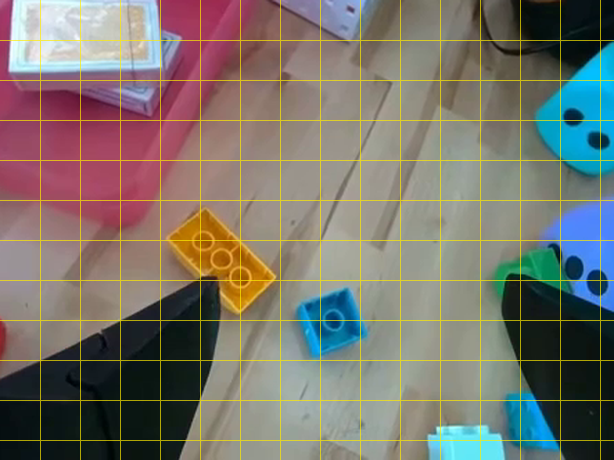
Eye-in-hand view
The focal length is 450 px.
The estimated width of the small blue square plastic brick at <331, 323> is 0.036 m.
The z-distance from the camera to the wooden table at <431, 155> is 0.370 m.
